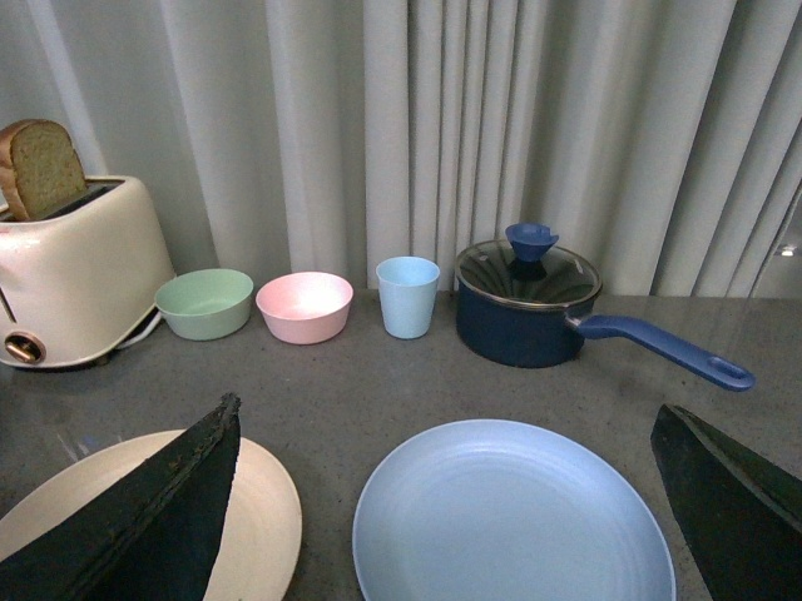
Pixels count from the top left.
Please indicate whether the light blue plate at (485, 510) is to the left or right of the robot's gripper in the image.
Right
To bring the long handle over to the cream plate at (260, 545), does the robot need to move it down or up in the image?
Down
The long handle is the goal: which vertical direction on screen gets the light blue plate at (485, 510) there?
Up
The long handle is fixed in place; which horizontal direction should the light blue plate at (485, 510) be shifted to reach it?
Right
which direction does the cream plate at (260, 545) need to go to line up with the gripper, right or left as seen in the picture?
Right
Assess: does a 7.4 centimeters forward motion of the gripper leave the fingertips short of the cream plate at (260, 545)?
Yes
